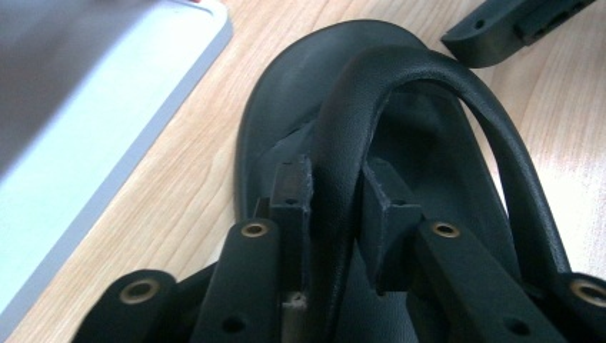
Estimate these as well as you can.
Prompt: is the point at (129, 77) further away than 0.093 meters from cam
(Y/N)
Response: Y

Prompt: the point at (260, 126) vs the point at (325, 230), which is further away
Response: Farther: the point at (260, 126)

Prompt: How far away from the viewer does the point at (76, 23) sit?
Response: Depth: 0.225 meters.

